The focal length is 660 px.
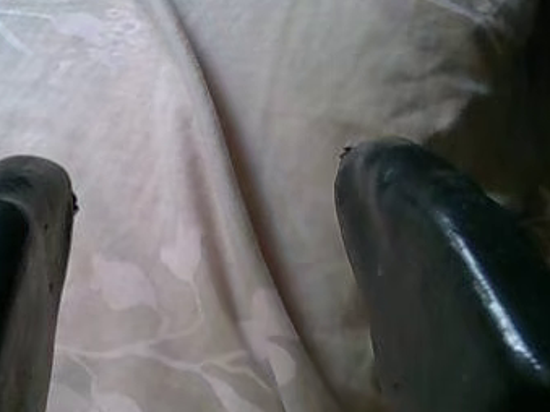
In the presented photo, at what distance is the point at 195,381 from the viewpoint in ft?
0.65

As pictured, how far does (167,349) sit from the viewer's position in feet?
0.68

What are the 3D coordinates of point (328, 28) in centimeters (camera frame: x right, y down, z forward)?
(2.3, -8.0, 30.2)

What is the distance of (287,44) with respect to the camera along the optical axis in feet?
0.98

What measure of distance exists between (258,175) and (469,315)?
19.0cm

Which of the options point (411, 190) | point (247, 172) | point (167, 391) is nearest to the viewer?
point (411, 190)

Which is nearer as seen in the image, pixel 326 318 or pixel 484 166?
pixel 326 318

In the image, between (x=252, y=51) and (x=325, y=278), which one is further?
(x=252, y=51)

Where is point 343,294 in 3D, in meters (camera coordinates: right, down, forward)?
(0.022, 0.029, 0.217)

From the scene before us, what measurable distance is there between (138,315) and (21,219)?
0.15 metres

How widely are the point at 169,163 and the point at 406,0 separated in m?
0.14

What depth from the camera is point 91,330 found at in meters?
0.21

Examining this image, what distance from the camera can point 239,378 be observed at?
0.20m

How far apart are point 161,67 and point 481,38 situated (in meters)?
0.14

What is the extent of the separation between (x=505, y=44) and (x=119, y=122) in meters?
0.18

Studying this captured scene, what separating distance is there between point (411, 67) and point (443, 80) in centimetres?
1.4

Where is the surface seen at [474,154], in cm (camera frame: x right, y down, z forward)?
(7.9, -2.0, 27.2)

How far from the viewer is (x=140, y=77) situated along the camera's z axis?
0.988ft

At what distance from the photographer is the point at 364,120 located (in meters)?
0.26

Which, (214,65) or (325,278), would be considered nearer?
(325,278)

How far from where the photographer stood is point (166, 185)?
25.3 cm

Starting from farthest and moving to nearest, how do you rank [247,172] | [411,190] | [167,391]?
1. [247,172]
2. [167,391]
3. [411,190]

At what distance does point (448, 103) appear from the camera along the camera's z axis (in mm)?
275
